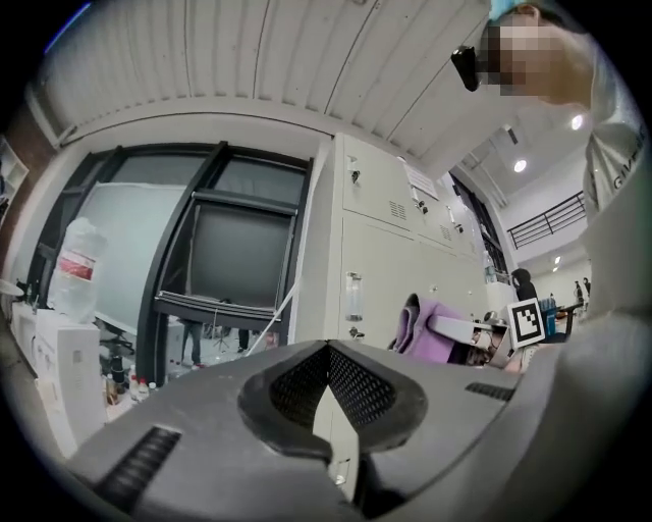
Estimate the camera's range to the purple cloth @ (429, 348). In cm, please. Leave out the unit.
20.4
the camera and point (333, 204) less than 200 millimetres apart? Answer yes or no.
no
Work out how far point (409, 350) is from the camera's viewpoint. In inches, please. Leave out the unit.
8.7
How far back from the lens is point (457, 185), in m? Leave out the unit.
3.339
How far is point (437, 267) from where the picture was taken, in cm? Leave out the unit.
47.8
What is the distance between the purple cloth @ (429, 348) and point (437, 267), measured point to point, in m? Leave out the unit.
0.373
